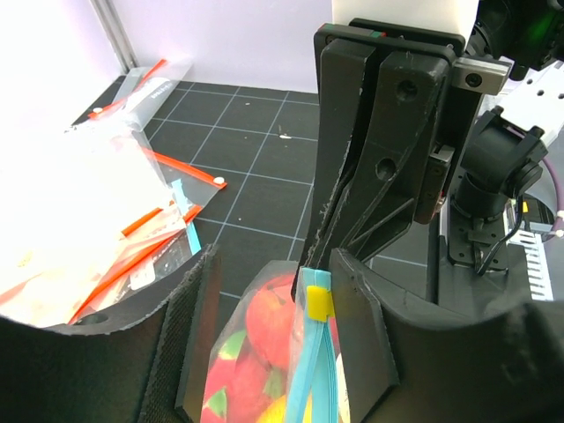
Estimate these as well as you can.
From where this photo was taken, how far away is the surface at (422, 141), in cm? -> 15.2 centimetres
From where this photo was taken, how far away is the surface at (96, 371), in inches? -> 2.1 inches
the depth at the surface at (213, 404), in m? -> 0.282 metres
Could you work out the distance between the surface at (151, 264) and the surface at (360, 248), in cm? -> 36.7 centimetres
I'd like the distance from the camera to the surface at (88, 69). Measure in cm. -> 74.7 centimetres
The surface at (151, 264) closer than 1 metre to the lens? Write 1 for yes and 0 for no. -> 1
